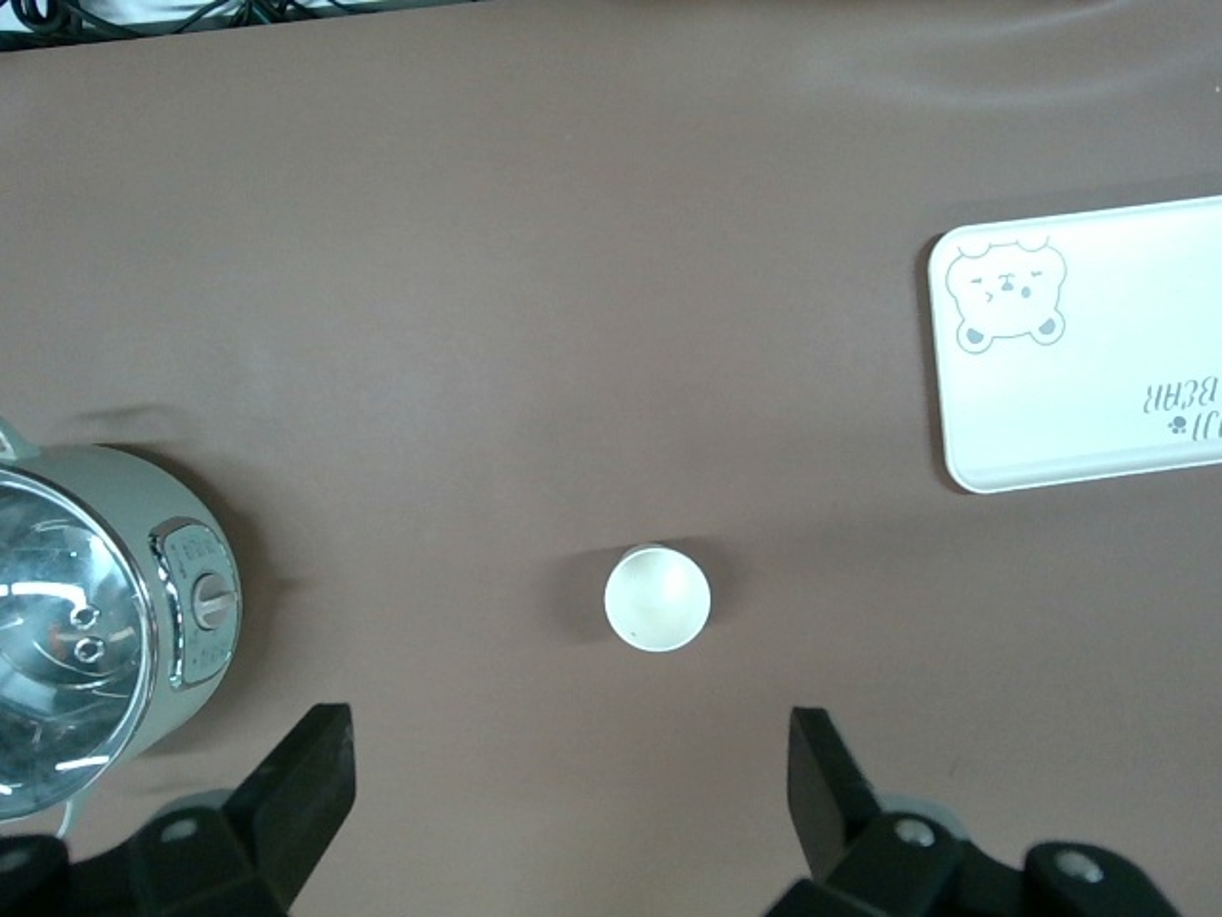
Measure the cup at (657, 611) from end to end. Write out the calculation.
Physical size ≈ 8.1 cm
Endpoints: (657, 545), (657, 652)
Apparent size = 652 − 545 = 107 px
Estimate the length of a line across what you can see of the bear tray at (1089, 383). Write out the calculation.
Physical size ≈ 22.3 cm
Endpoints: (1069, 215), (1100, 479)
Apparent size = √((1100 − 1069)² + (479 − 215)²) = 266 px
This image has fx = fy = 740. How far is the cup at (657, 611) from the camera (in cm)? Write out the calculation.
Distance from the camera = focal length × physical size ÷ apparent size = 740 × 8.1 ÷ 107 = 56.0 cm
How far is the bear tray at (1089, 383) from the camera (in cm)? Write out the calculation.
Distance from the camera = focal length × physical size ÷ apparent size = 740 × 22.3 ÷ 266 = 62.0 cm
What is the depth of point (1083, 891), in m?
0.091
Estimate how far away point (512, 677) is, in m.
0.628
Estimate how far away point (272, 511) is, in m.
0.614
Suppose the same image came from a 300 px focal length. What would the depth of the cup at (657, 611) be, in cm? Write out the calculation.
Distance from the camera = focal length × physical size ÷ apparent size = 300 × 8.1 ÷ 107 = 22.7 cm
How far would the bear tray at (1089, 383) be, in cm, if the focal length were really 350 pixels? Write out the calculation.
Distance from the camera = focal length × physical size ÷ apparent size = 350 × 22.3 ÷ 266 = 29.3 cm
